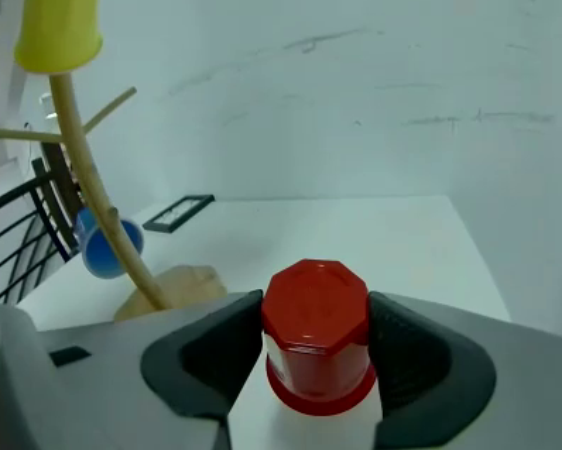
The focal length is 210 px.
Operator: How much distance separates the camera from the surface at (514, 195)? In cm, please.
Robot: 25 cm
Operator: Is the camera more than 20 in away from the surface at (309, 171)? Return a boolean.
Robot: False
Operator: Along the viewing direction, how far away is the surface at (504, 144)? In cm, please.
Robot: 22 cm
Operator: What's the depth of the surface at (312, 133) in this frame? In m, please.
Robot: 0.36 m
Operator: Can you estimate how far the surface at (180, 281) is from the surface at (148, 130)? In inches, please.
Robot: 19 in
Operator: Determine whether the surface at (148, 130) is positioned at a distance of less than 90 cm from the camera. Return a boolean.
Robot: True
